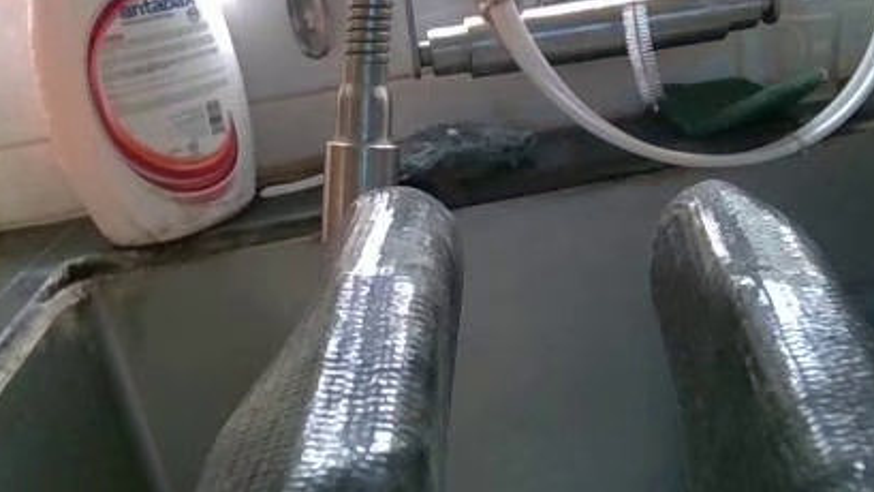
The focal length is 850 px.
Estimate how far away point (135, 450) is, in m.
0.43
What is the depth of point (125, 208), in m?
0.41
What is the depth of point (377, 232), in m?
0.09
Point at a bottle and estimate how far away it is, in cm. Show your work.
Position in the image: (135, 63)
Edge pixels: (35, 56), (219, 11)
Span in the image = √((219 - 35)² + (56 - 11)²) = 189 px
Physical span ≈ 8.7 cm
Depth = focal length × physical span / span in the image = 850 × 8.7 / 189 = 39.1 cm
